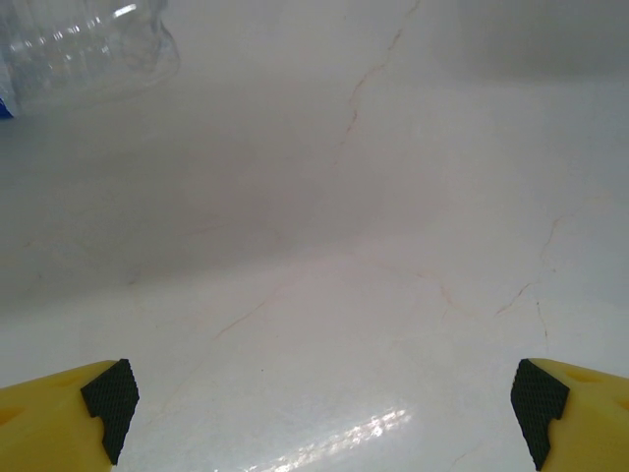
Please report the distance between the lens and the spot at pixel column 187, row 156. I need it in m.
Maybe 0.181 metres.
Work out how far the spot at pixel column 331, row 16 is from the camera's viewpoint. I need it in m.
0.217 metres, roughly.
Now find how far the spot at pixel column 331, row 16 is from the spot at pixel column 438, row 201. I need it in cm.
12.3 centimetres
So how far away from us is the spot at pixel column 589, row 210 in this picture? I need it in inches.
Its depth is about 11.0 inches.
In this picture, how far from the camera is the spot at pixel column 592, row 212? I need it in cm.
Roughly 28.1 centimetres.
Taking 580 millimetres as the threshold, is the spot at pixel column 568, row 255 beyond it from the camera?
no
